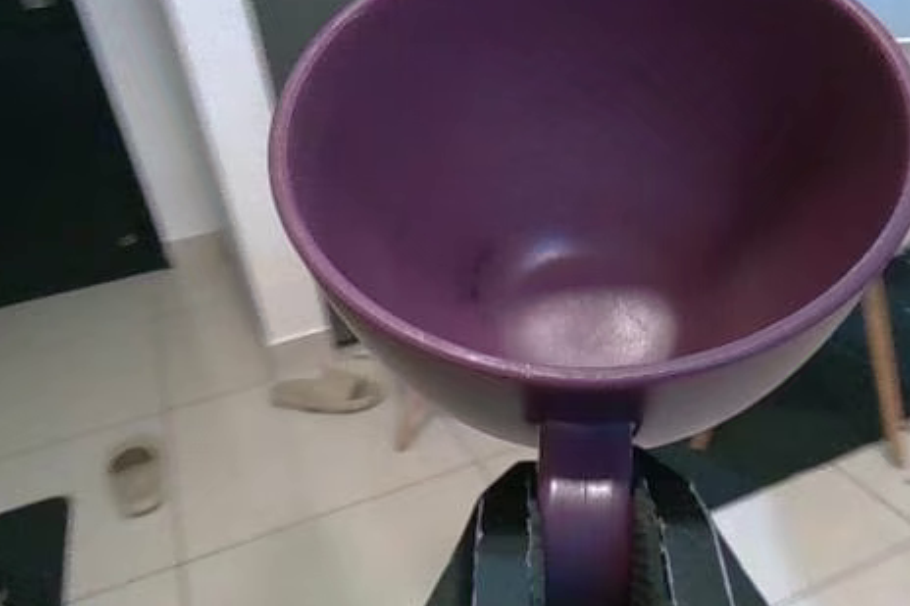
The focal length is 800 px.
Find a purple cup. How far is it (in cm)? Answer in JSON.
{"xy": [601, 167], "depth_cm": 15.2}
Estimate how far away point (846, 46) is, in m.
0.10
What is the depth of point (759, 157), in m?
0.13
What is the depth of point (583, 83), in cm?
13.8
